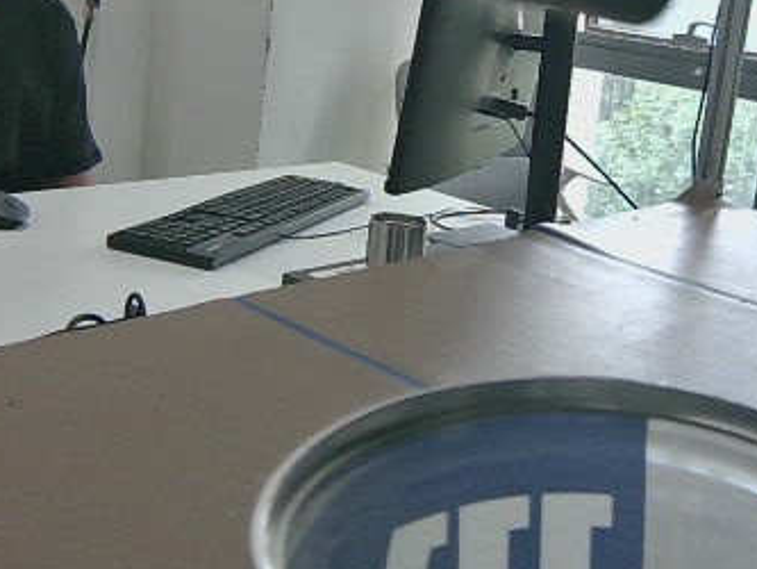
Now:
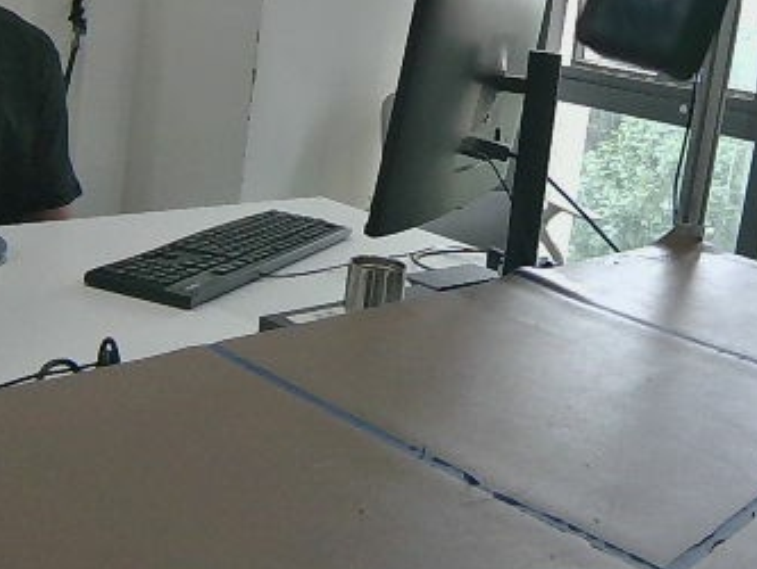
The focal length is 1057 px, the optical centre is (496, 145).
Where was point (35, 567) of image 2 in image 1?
[73, 505]
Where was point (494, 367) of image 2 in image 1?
[518, 317]
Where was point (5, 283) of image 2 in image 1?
[29, 246]
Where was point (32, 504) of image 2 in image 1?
[67, 446]
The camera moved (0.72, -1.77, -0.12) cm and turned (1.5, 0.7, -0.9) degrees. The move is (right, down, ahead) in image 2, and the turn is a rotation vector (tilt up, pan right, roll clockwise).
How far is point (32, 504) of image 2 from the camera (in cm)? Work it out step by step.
In image 1: (67, 446)
Lens distortion: small
Without the rotation = (67, 446) rotated by (-1.5, -0.7, 0.9) degrees = (43, 471)
Shift in y = 471 - 504 = -33 px
Pixels from centre = 471 - 145 = 326 px
Depth = (focal length * move down - pixels from centre * move ahead) / shift = (1057 * (-1.77) - 326 * (-0.12)) / (-33) = (-1870.89 - (-39.12)) / (-33) = -1831.77 / (-33) = 55.5 cm
